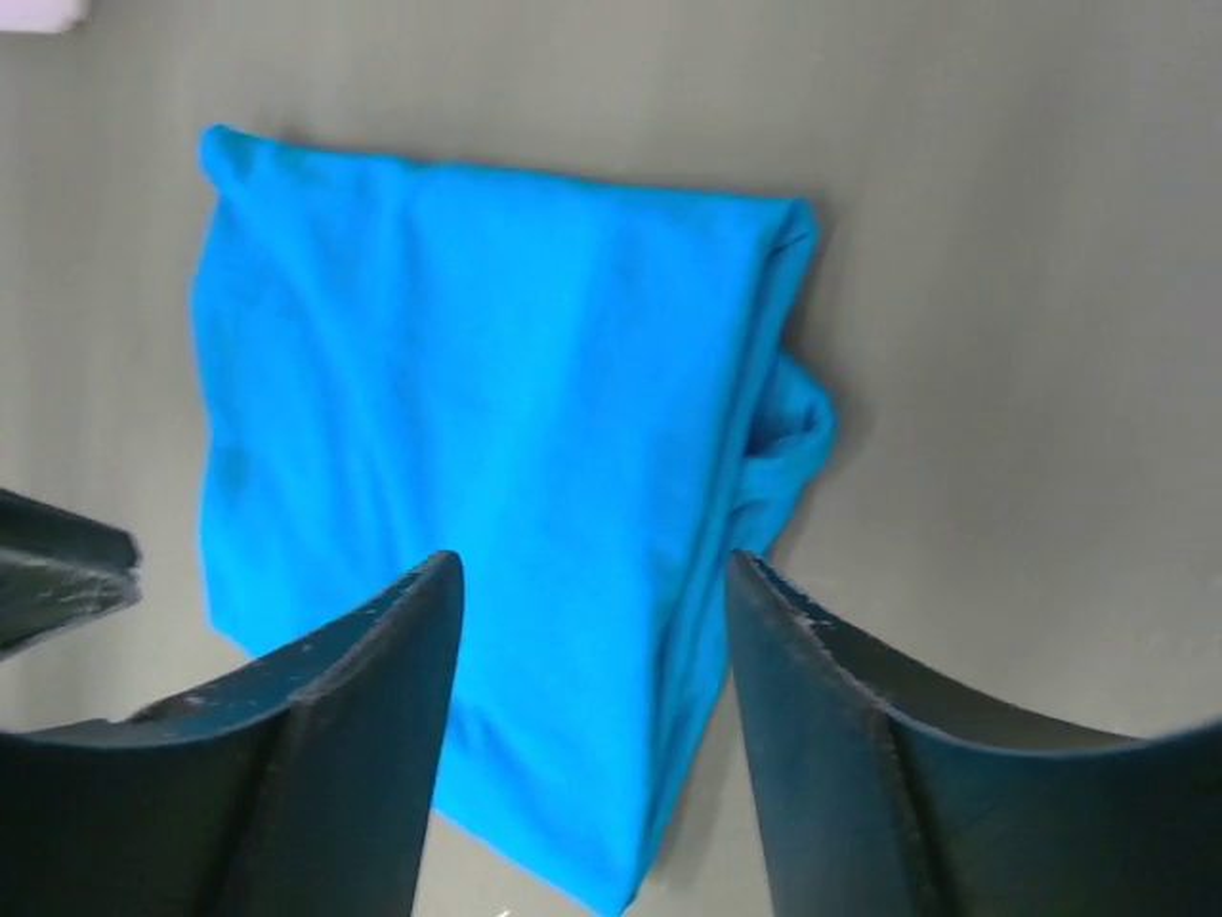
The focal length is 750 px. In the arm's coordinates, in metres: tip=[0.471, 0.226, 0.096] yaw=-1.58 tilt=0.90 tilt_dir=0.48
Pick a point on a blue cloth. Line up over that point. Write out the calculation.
Blue cloth: pixel (520, 371)
Going straight down, the gripper lands at: (705, 521)
Offset right in the image ≈ -0.057 m
Offset up in the image ≈ 0.039 m
Image right, in the arm's axes = (cos(yaw), sin(yaw)) = (cos(-1.58), sin(-1.58)) = (-0.009, -1.000)
Image up, in the arm's axes = (-sin(yaw), cos(yaw)) = (1.000, -0.009)
Move = offset right * image right + offset up * image up = -0.057 * (-0.009, -1.000) + 0.039 * (1.000, -0.009) = (0.040, 0.057) m
Goal = tip + move = (0.471, 0.226) + (0.040, 0.057) = (0.511, 0.283) m
Length of the move = sqrt(0.040^2 + 0.057^2) = 0.070 m
Lined up before moving (within 0.02 m)? 0.070 >= 0.02, so no
